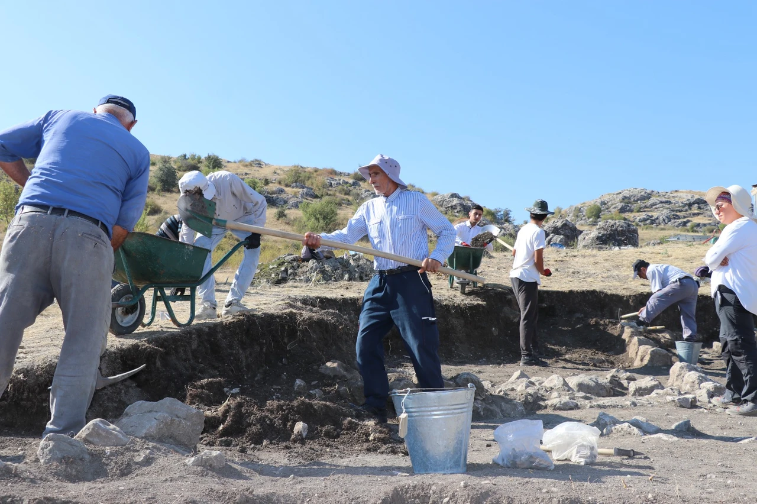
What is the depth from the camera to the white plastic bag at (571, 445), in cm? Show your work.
Opposite edges: (541, 442), (597, 442)
Actual span across the view ≈ 31.8 cm
Apparent span = 597 − 541 = 56 px
Focal length ≈ 650 px
Distance = focal length × actual span ÷ apparent span = 650 × 31.8 ÷ 56 = 369.1 cm
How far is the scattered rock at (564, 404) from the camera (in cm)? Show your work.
Opposite edges: (545, 404), (579, 404)
Actual span across the view ≈ 30.1 cm
Apparent span = 579 − 545 = 34 px
Distance = focal length × actual span ÷ apparent span = 650 × 30.1 ÷ 34 = 575.4 cm
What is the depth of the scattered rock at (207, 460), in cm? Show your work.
Opposite edges: (186, 459), (225, 462)
Actual span across the view ≈ 18.9 cm
Apparent span = √((225 − 186)² + (462 − 459)²) = 39 px
Distance = focal length × actual span ÷ apparent span = 650 × 18.9 ÷ 39 = 315.0 cm
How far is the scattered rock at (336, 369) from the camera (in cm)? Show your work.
Opposite edges: (319, 368), (356, 373)
Actual span across the view ≈ 34.3 cm
Apparent span = √((356 − 319)² + (373 − 368)²) = 37 px
Distance = focal length × actual span ÷ apparent span = 650 × 34.3 ÷ 37 = 602.6 cm
